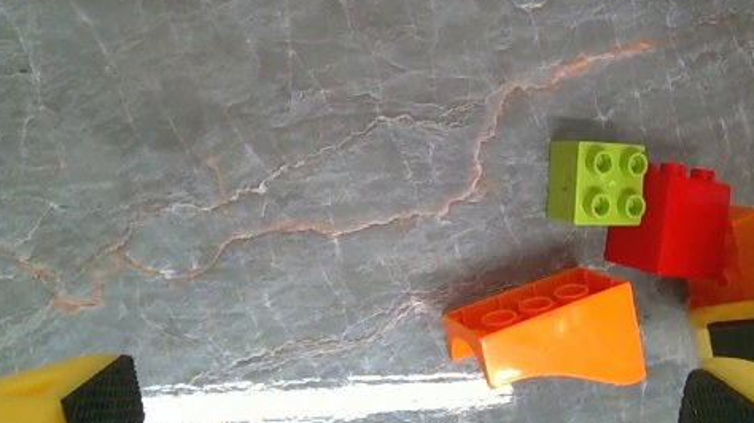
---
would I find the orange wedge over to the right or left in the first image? Right.
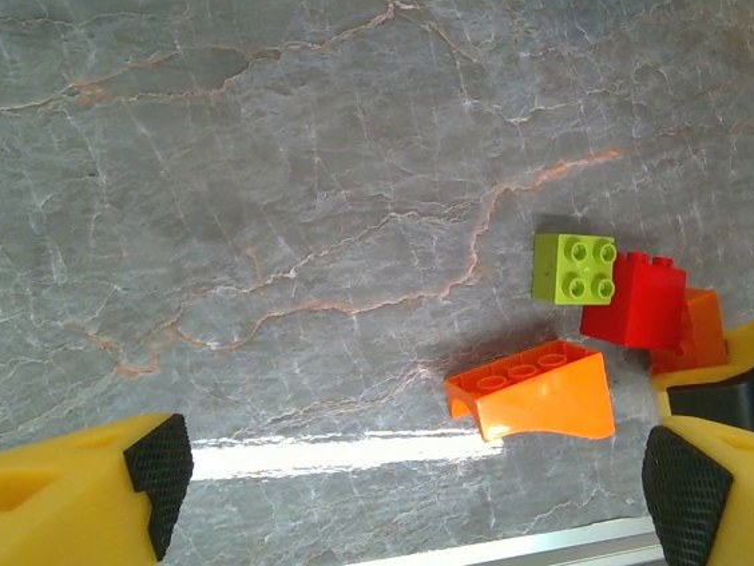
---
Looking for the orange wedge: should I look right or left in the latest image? Right.
